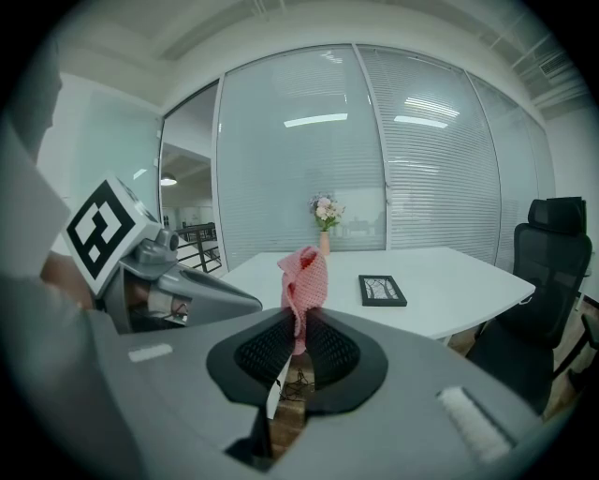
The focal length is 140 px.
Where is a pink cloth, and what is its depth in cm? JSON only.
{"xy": [304, 273], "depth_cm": 11.0}
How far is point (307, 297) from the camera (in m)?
0.10
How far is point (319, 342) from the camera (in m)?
0.08
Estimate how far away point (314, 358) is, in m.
0.09
